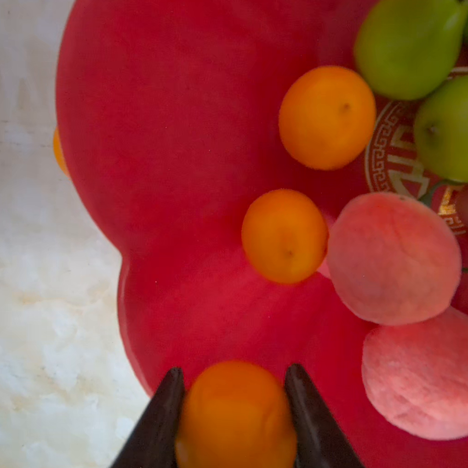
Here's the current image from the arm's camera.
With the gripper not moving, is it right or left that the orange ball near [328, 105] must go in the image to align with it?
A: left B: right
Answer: A
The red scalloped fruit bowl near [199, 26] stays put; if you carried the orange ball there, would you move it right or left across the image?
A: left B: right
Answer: A
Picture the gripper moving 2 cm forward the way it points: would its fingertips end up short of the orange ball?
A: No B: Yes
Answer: B
